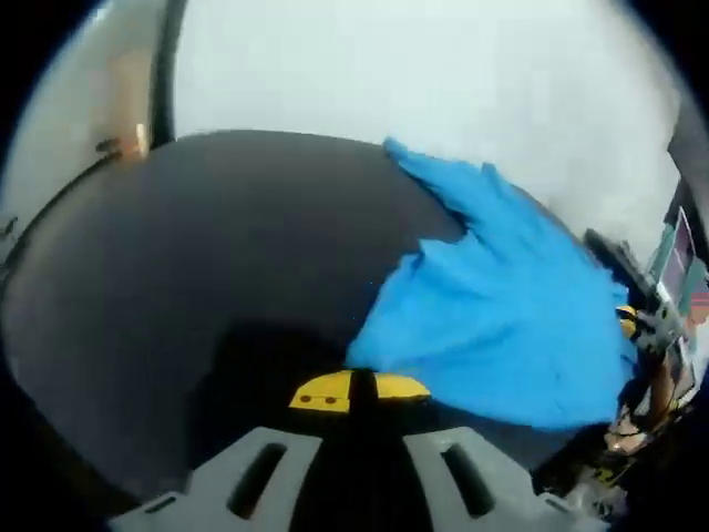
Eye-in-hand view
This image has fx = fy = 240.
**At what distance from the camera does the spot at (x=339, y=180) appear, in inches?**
12.1 inches

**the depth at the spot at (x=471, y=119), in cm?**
53.7 centimeters

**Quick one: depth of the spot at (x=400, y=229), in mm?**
238 millimeters

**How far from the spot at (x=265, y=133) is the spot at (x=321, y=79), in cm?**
20.1 centimeters

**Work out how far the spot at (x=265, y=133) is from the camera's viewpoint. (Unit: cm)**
48.1 centimeters

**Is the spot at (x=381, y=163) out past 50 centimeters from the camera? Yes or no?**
no

